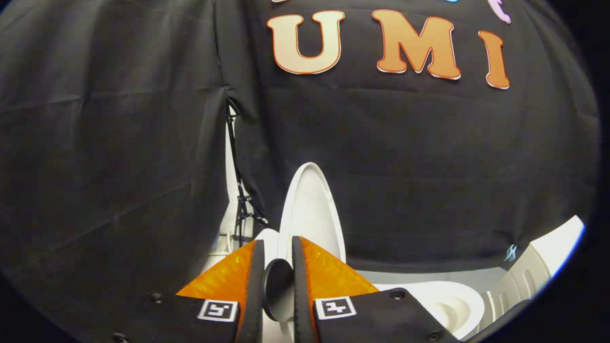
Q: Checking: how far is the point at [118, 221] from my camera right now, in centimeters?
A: Roughly 51.0 centimeters
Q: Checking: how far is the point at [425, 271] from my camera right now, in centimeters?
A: Roughly 120.3 centimeters
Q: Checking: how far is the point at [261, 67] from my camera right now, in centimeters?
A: Roughly 93.9 centimeters
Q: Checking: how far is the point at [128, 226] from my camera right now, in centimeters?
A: Roughly 54.9 centimeters
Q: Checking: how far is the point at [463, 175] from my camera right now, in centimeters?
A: Roughly 89.6 centimeters
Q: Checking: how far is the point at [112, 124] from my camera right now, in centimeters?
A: Roughly 44.9 centimeters
